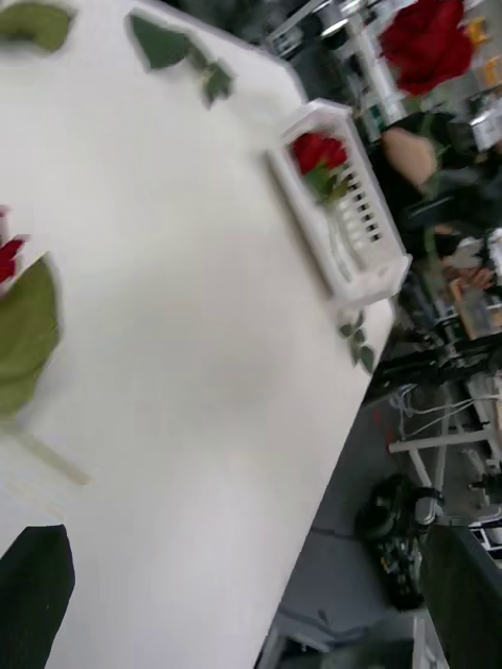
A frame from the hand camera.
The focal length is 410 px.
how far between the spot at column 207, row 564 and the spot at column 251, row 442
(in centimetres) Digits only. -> 14.1
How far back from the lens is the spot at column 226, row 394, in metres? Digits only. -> 0.465
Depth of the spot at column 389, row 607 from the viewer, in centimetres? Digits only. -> 217.9
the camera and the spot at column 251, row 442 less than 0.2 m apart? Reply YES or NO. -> NO
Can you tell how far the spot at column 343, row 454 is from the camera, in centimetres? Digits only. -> 230.2
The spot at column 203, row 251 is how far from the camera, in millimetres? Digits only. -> 510
